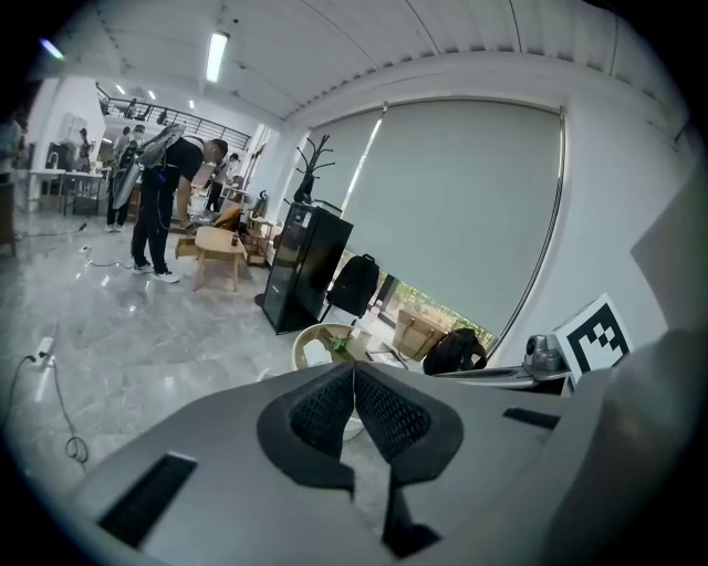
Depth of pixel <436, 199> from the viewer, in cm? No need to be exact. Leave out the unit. 118
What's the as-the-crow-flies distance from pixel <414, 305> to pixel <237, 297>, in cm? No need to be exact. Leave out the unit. 176
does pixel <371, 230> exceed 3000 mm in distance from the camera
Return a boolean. false
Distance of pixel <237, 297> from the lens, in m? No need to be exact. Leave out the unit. 1.55
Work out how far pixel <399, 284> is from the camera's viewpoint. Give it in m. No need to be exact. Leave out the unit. 1.48
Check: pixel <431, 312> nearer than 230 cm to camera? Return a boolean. true
